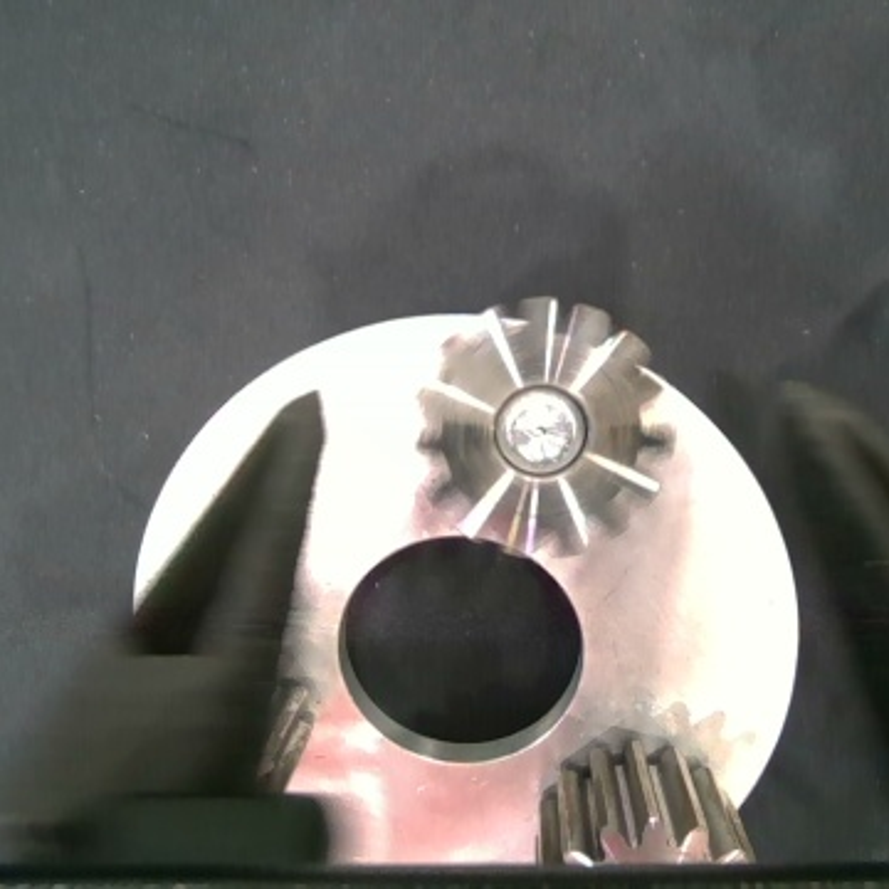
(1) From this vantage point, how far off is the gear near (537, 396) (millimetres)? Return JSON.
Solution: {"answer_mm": 122}
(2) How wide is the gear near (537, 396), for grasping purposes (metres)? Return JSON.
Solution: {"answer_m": 0.035}
